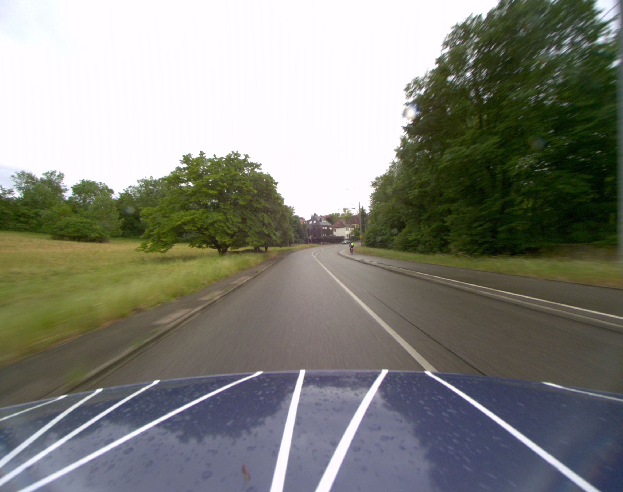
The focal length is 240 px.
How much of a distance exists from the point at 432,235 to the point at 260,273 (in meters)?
17.3

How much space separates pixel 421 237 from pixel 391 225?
639 inches

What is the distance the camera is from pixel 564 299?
643 centimetres

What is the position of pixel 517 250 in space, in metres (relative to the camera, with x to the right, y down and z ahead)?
(12.39, 0.28, 15.14)

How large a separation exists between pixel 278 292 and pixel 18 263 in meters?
28.9

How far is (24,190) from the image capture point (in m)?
59.1

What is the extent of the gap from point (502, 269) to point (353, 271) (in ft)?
23.0

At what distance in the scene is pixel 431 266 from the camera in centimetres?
1509

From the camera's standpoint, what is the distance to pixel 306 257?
3050cm

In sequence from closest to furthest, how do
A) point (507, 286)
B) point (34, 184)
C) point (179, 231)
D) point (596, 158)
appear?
point (507, 286) → point (596, 158) → point (179, 231) → point (34, 184)

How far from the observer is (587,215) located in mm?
13178

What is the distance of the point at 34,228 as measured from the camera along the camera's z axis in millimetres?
53275

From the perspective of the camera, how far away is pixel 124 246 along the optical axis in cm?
4281

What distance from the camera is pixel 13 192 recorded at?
51145 mm

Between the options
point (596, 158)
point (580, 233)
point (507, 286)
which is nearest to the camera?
point (507, 286)

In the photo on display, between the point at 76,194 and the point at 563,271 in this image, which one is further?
the point at 76,194

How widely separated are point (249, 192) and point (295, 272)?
37.4ft

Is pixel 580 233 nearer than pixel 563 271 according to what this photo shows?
No

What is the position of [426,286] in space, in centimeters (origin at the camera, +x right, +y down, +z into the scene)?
(436, 155, 941)

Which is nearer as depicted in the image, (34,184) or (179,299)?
(179,299)

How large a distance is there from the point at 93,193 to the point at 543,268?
97.1 metres

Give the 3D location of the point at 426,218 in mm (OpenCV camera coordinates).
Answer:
(10987, -2654, 23786)

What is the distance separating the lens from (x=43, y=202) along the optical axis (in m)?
60.6
